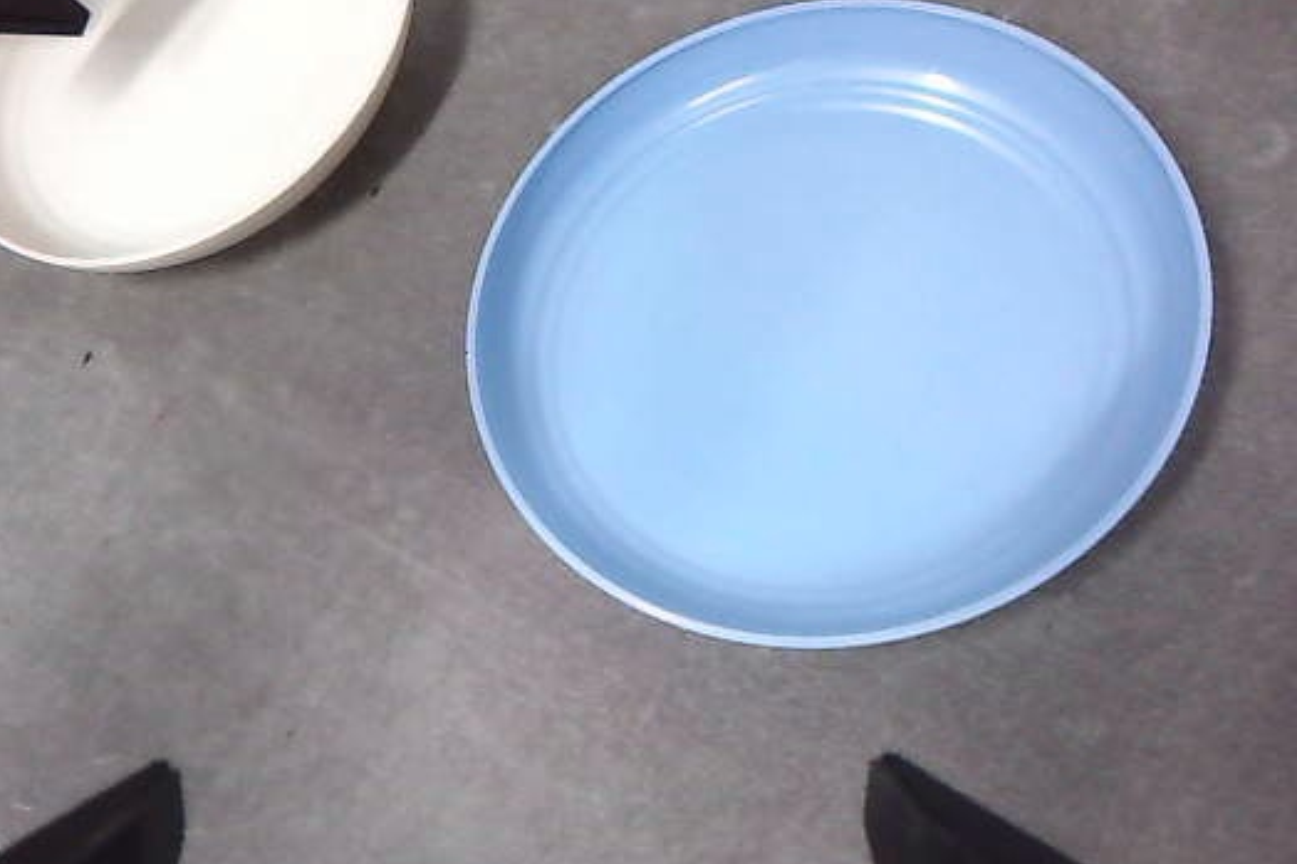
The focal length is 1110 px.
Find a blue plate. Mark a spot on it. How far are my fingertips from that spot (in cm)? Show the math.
Where the fingertips would meet: at (533, 794), depth ≈ 12.3 cm
Blue plate: at (840, 308), depth ≈ 33.0 cm
Forward = object depth − fingertip depth = 33.0 − 12.3 = 20.7 cm
Right of the fingertips ≈ 9.2 cm
Down from the fingertips ≈ -9.4 cm
Straight-line distance = √(forward² + right² + down²) = √(20.7² + 9.2² + (-9.4)²) = 24.5 cm
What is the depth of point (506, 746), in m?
0.324
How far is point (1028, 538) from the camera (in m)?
0.288
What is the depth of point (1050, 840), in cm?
27.8
